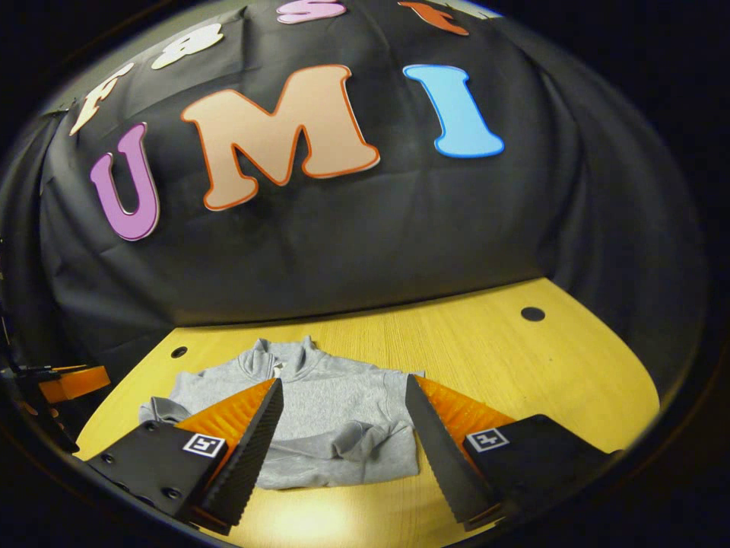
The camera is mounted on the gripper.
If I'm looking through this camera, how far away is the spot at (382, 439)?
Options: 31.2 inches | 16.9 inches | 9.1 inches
9.1 inches
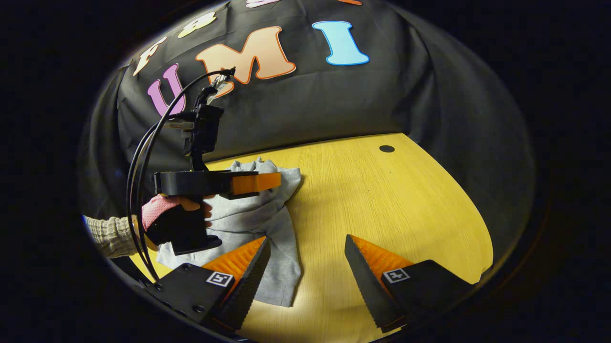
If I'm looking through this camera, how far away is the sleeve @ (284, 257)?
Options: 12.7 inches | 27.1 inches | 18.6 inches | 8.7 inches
8.7 inches
